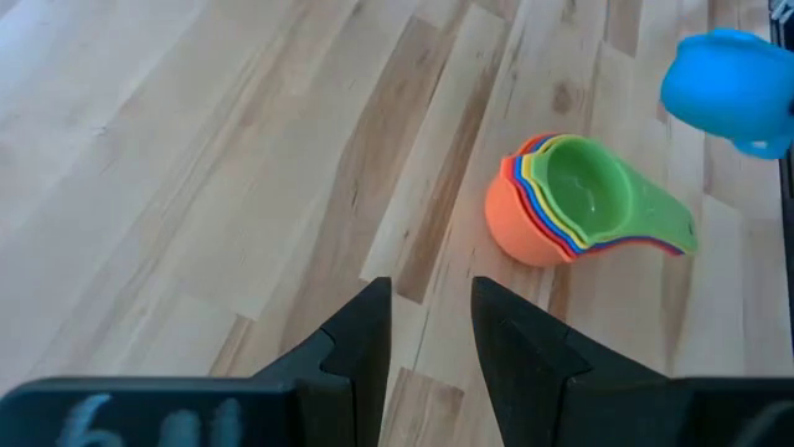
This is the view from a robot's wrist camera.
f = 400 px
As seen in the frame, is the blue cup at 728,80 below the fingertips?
no
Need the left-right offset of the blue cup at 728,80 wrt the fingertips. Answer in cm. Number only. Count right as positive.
13.0
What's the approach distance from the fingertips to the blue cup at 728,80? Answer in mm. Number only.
85
